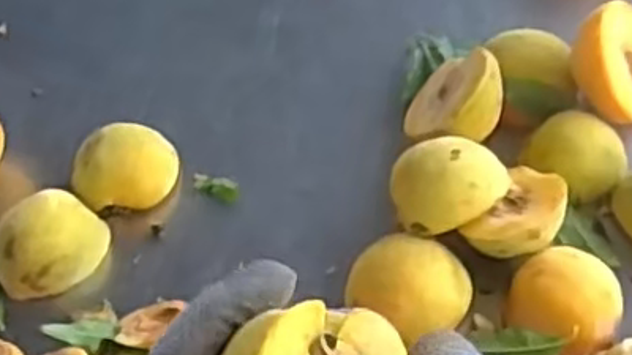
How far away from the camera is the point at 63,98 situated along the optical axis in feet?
2.070

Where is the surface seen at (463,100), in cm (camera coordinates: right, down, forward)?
(8.3, -4.3, 51.9)

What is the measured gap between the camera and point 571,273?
46.4 centimetres

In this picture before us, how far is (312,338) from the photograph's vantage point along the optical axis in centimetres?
28.5

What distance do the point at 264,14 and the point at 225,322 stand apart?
0.405m

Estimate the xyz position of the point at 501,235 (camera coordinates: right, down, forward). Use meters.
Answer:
(0.096, 0.030, 0.478)

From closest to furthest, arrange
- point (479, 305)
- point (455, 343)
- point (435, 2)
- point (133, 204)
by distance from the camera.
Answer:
point (455, 343)
point (479, 305)
point (133, 204)
point (435, 2)

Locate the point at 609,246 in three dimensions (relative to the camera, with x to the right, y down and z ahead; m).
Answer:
(0.162, 0.038, 0.511)

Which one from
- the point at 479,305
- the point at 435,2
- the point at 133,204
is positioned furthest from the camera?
the point at 435,2

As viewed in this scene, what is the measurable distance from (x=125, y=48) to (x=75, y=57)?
36mm

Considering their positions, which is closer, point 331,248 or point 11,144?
point 331,248

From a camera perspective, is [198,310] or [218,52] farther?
[218,52]

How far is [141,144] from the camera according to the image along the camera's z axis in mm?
566

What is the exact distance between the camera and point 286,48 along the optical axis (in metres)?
0.638

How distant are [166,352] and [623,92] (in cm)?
34.3

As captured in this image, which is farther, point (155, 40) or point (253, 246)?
point (155, 40)

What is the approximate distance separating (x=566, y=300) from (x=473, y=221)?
62mm

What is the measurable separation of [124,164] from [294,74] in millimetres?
135

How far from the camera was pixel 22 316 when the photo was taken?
52.7cm

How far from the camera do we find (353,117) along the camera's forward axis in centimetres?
58.8

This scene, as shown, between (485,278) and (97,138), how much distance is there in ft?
0.801

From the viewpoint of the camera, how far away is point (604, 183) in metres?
0.522

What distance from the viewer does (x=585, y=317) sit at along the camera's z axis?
0.459 m
